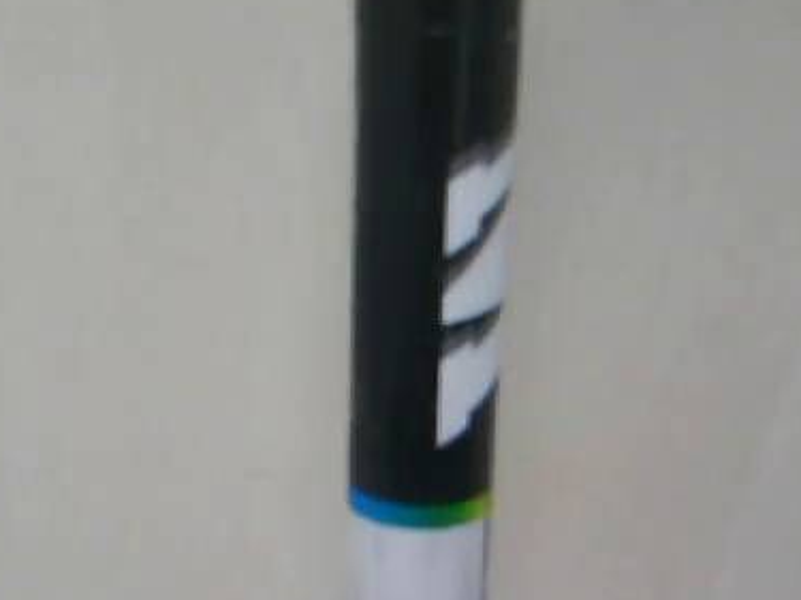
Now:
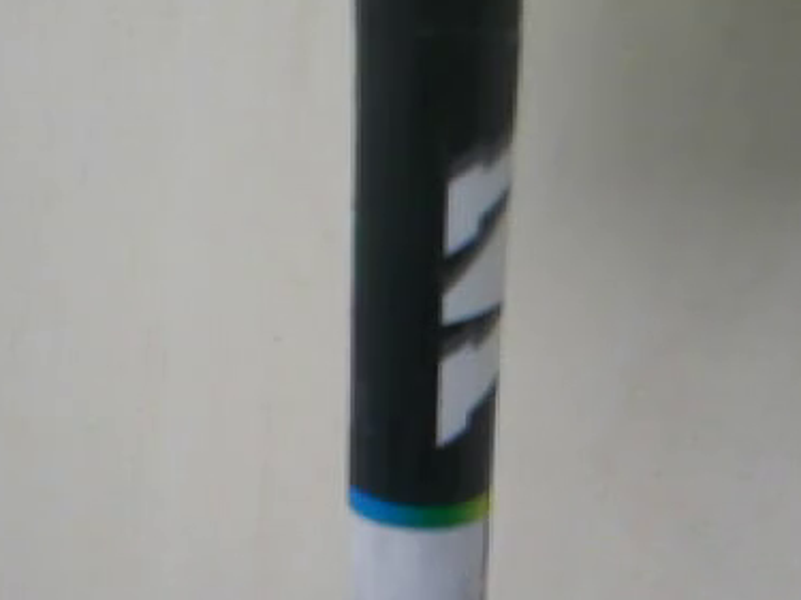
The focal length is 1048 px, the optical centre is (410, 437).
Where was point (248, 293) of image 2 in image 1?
out of view
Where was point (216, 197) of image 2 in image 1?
out of view
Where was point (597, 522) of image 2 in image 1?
out of view
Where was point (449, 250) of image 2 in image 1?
moved
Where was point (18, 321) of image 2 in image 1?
out of view
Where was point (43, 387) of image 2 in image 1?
out of view
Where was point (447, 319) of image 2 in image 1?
moved
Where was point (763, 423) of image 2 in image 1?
out of view
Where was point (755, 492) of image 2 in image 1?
out of view
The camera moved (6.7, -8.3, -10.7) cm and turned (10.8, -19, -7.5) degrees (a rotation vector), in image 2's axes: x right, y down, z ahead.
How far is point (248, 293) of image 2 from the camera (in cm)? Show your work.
In image 1: out of view, so can't triangulate
Depth by eye ≈ 22.5 cm
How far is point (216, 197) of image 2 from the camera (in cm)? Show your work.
In image 1: out of view, so can't triangulate
Depth by eye ≈ 22.7 cm
